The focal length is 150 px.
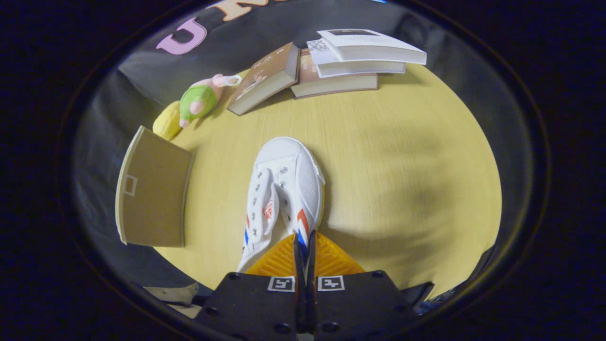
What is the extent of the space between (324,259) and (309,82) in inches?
11.69

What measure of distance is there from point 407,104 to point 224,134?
0.378 meters

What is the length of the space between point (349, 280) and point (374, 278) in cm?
1.5

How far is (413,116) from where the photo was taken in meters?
0.191

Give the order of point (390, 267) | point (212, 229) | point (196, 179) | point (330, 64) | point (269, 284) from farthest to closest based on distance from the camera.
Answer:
point (196, 179) → point (212, 229) → point (330, 64) → point (390, 267) → point (269, 284)

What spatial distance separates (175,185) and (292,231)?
30.8 cm

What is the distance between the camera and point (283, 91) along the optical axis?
0.294 m

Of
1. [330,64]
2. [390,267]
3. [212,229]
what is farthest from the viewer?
[212,229]

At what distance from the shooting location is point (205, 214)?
0.257 meters

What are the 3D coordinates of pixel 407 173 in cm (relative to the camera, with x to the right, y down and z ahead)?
(13.5, -0.5, 17.7)

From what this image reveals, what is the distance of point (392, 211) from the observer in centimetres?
17.1

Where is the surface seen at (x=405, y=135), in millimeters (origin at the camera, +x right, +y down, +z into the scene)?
(145, -69, 189)

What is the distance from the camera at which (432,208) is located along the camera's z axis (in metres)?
0.154

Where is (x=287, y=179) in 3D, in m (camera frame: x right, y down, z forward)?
(-0.021, 0.004, 0.164)

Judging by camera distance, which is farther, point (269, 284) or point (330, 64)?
point (330, 64)

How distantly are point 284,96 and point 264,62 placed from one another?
15.6 centimetres

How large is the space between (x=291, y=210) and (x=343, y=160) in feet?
0.352

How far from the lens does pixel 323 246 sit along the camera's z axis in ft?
0.378

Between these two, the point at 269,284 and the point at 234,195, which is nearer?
the point at 269,284

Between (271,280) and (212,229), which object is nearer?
(271,280)

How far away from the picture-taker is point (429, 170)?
0.549 ft

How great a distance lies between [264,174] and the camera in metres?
0.171

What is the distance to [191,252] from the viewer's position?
0.806 feet
